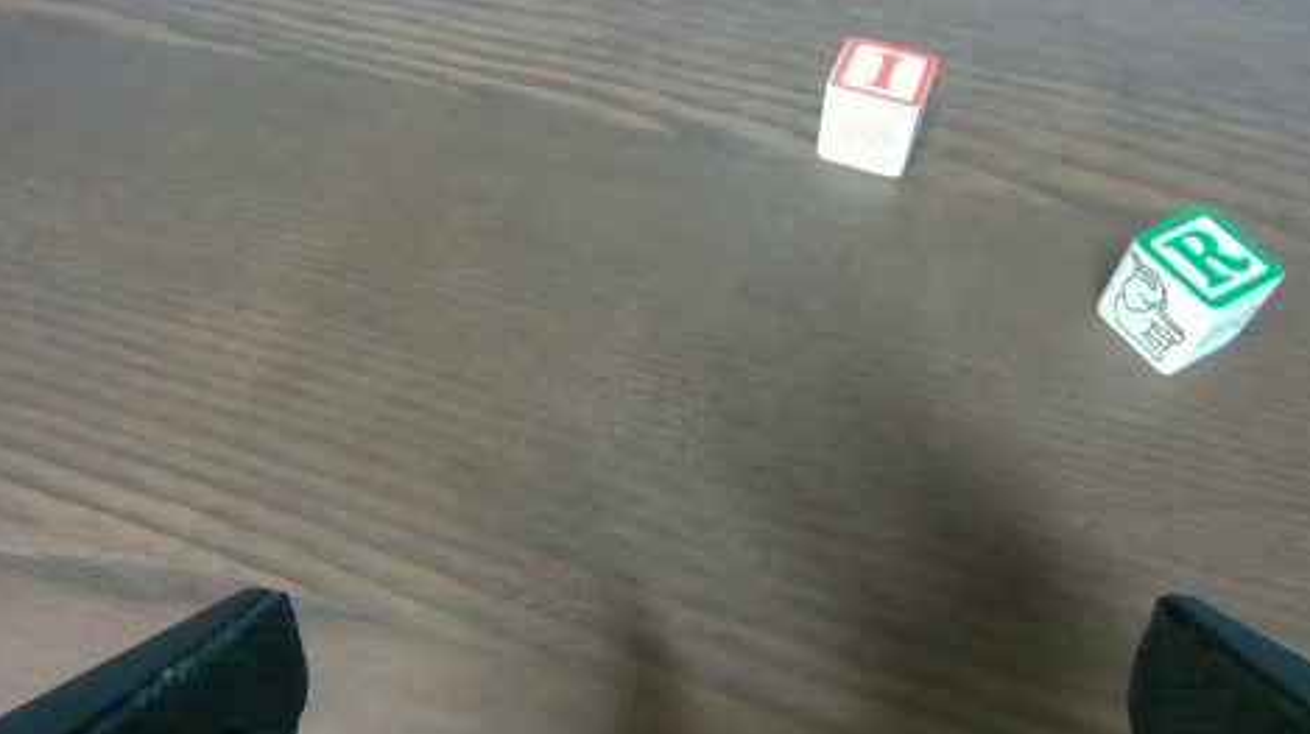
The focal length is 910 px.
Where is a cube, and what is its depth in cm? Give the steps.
Pixel: (1196, 277)
Edge pixels: (1135, 347), (1236, 229)
Size in pixels = sqrt((1236 - 1135)^2 + (347 - 229)^2) = 155 px
Real size: about 4.2 cm
Depth = focal length * real size / size in pixels = 910 * 4.2 / 155 = 24.7 cm
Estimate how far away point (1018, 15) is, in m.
0.368
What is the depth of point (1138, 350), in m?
0.262
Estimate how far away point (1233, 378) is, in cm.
25.8
